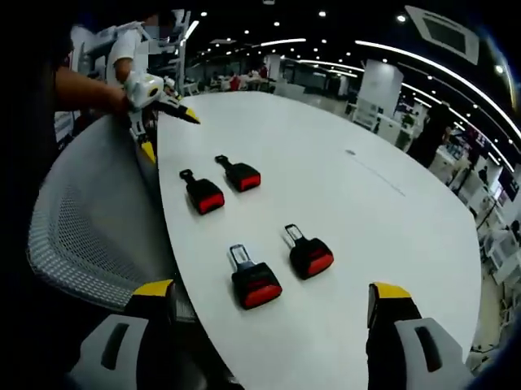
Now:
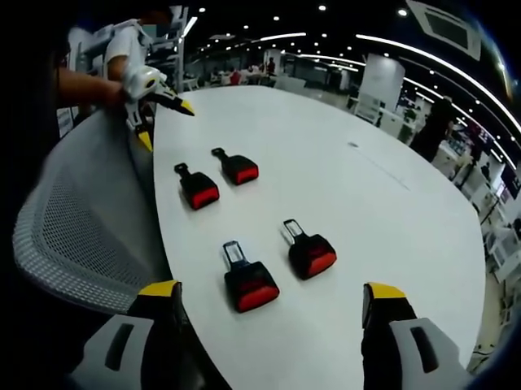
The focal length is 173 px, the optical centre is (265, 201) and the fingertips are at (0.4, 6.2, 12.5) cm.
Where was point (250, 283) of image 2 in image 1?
[255, 282]
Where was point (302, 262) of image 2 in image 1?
[302, 263]
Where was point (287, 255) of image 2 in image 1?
[288, 257]
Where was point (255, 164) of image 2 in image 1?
[257, 172]
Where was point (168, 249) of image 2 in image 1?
[176, 251]
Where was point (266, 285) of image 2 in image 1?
[270, 284]
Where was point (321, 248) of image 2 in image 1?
[320, 250]
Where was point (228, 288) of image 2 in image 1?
[235, 287]
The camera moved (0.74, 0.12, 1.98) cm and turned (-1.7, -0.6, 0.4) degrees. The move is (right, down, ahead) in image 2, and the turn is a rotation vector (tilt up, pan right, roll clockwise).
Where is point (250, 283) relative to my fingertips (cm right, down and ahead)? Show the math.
Same point in image 1: (255, 282)
Lens distortion: small
Corrected for the turn = (255, 282) rotated by (1.7, 0.6, -0.4) degrees = (257, 276)
Shift in x = 257 - 250 = 7 px, too small to triangulate
Estimated depth ~ 16.7 cm
Right of the camera ~ -1.6 cm
Down from the camera ~ 8.6 cm
Offset = (right, down, depth) - fingertips = (-1.6, 8.6, 16.7) - (0.4, 6.2, 12.5) = (-2.0, 2.4, 4.2) cm
If I closed now, would that point be between the fingertips? no
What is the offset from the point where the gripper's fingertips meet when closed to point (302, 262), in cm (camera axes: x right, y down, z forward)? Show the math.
Same point in image 1: (302, 263)
Lens distortion: small
Corrected for the turn = (302, 263) rotated by (1.7, 0.6, -0.4) degrees = (304, 257)
Shift in y = 257 - 262 = -5 px, too small to triangulate
Estimated depth ~ 19.4 cm
Right of the camera ~ 4.4 cm
Down from the camera ~ 7.2 cm
Offset = (right, down, depth) - fingertips = (4.4, 7.2, 19.4) - (0.4, 6.2, 12.5) = (4.0, 1.0, 6.9) cm
If I closed now, would that point be between the fingertips? no
